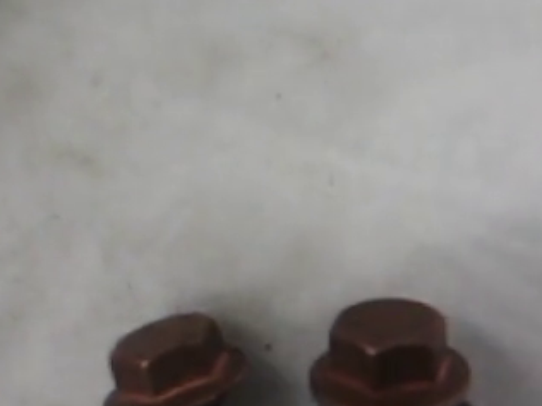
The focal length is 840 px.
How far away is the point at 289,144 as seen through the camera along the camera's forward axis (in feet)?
0.395

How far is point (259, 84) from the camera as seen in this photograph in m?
0.119

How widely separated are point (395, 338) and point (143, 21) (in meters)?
0.057

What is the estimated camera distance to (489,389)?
0.406 ft

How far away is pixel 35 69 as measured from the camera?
12.3 centimetres

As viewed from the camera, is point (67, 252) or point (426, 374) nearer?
point (426, 374)

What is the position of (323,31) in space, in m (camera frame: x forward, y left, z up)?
(0.116, -0.007, 0.024)

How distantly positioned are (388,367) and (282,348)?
0.108 feet

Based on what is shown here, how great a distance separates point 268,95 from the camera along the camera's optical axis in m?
0.119

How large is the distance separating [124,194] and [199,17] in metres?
0.028

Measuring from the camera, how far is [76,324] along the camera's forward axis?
131 mm

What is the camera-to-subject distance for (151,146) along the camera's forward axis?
123mm

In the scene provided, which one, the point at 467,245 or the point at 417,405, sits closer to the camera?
the point at 417,405

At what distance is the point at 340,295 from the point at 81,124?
4.5cm

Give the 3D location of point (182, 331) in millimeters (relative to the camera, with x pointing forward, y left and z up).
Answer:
(118, 12, -18)

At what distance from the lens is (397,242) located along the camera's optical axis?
0.121m
